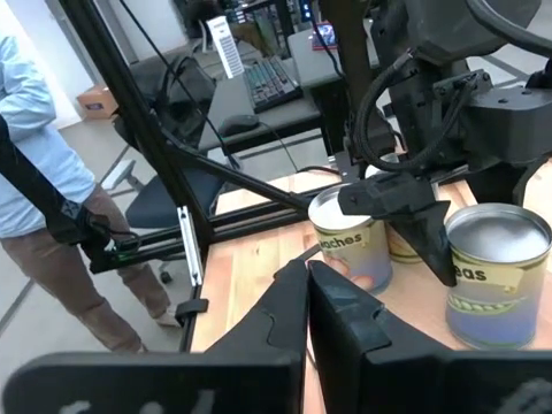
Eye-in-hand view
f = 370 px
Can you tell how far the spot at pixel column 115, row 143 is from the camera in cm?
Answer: 415.1 cm.
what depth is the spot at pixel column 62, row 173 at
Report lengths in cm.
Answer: 107.8 cm.
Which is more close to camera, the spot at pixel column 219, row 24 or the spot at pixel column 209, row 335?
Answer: The spot at pixel column 209, row 335.
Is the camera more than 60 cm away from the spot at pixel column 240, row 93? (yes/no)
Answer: Yes.
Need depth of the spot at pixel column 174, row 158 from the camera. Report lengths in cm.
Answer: 66.8 cm.
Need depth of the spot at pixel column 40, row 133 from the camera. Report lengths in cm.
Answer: 103.9 cm.
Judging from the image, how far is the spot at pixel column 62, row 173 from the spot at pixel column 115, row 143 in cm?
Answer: 334.7 cm.
